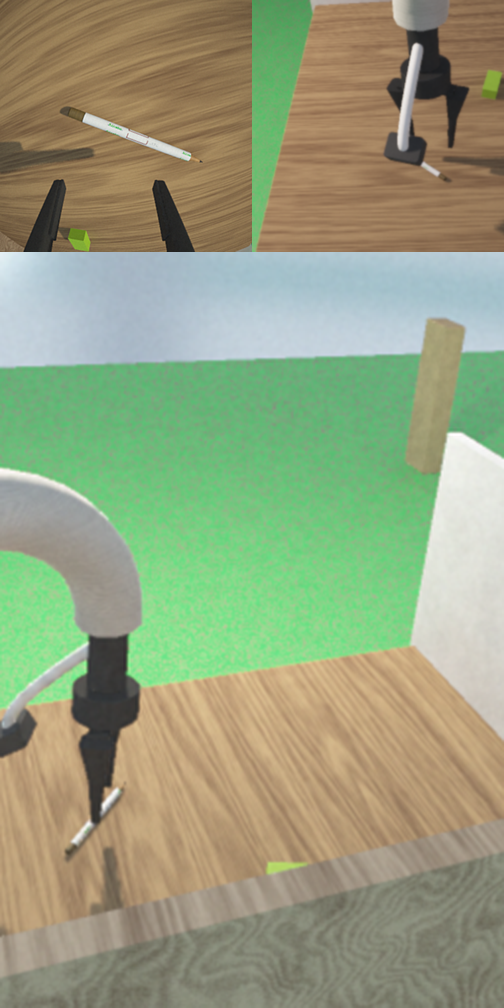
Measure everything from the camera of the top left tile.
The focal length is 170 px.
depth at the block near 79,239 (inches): 8.8
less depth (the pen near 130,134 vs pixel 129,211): pen near 130,134
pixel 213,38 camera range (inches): 3.9
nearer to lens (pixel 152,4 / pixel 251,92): pixel 152,4
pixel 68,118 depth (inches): 5.3
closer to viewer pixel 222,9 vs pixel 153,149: pixel 222,9
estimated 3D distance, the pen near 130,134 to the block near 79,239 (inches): 8.6
